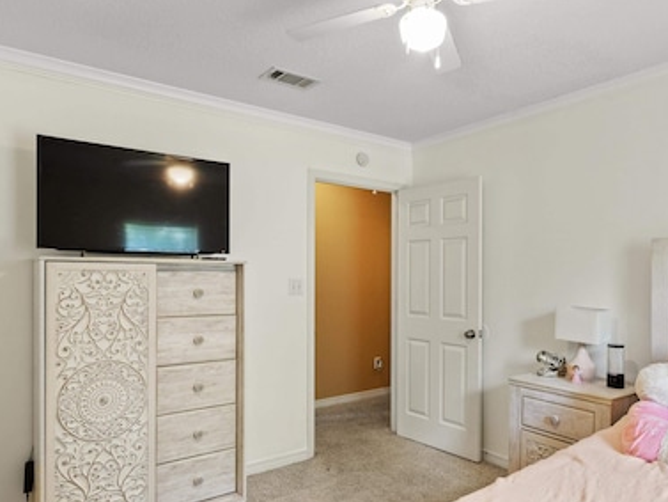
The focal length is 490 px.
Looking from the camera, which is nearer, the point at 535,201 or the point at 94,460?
the point at 94,460

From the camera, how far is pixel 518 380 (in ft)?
8.89

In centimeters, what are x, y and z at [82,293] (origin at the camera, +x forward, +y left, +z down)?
(232, 111, 20)

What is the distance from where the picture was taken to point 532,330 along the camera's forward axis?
310cm

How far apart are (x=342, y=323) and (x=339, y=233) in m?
0.94

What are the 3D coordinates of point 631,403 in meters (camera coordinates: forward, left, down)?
(2.34, -1.56, 0.80)

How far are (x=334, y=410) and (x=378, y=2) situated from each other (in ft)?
12.2

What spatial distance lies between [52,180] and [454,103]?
2.30 m

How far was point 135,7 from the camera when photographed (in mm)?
2241

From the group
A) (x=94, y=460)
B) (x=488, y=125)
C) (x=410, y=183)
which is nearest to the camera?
(x=94, y=460)

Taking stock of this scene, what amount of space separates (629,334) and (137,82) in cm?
316

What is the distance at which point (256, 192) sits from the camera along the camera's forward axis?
340 cm

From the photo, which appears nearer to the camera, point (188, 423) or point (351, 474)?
point (188, 423)

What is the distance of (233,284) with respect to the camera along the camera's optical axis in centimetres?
273

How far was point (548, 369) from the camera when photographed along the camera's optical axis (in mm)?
2831

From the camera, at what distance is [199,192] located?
9.39ft

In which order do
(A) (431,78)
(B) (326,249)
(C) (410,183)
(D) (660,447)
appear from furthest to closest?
(B) (326,249) > (C) (410,183) > (A) (431,78) > (D) (660,447)

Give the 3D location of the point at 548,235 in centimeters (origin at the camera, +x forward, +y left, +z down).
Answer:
(305, -141, -10)

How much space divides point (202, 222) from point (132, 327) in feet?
2.38

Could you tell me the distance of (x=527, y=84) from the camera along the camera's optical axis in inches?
111

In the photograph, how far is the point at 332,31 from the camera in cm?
189

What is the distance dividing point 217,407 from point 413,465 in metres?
1.49
